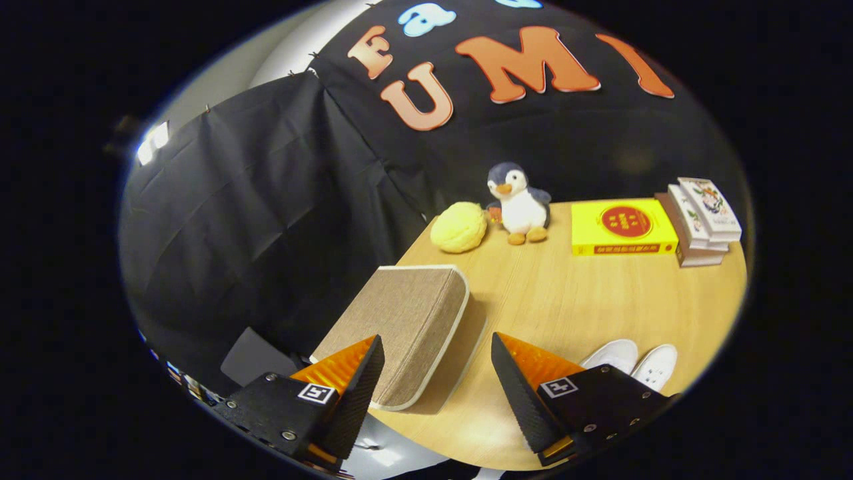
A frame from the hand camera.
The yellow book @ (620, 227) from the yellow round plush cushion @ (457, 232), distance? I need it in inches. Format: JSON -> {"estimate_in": 17.6}
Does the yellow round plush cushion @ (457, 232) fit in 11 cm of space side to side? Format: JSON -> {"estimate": false}
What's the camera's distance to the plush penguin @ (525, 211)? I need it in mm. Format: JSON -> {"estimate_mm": 546}
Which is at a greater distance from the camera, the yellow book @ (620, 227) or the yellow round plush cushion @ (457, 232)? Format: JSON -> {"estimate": "yellow round plush cushion"}
